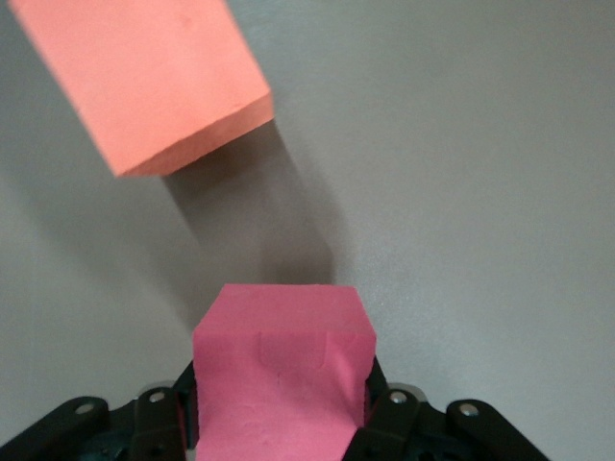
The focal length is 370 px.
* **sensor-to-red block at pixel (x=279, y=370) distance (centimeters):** 12.0
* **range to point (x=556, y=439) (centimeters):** 22.2
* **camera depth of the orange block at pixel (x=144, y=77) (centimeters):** 12.0
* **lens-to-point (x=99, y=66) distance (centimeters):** 11.9
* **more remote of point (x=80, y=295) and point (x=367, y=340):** point (x=80, y=295)
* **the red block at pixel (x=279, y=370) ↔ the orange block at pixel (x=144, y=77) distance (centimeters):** 10.5
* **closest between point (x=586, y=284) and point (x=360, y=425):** point (x=360, y=425)
